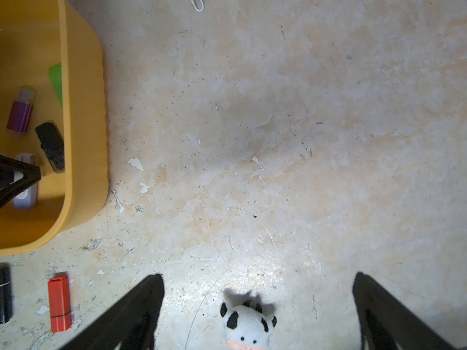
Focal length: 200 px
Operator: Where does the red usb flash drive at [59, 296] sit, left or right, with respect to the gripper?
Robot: left
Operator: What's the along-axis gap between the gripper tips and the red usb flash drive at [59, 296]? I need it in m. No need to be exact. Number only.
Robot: 0.08
